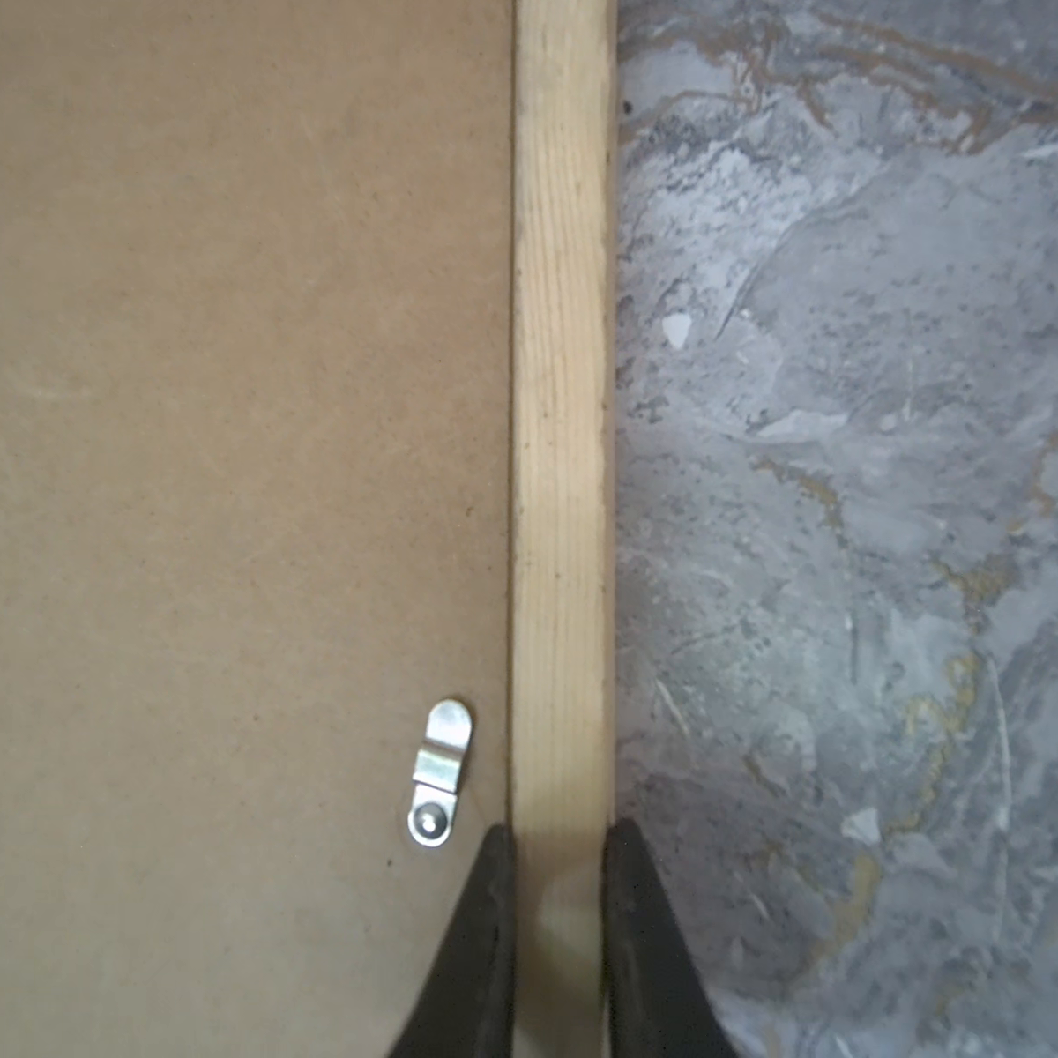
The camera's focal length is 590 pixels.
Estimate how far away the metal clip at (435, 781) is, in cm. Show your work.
Actual size: about 2.5 cm
Endpoints: (423, 844), (453, 699)
Apparent size = sqrt((453 - 423)^2 + (844 - 699)^2) = 148 px
Distance from the camera = focal length * actual size / apparent size = 590 * 2.5 / 148 = 10.0 cm
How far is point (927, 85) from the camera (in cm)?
10.0
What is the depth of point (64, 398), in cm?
11.3
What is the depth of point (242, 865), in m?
0.11
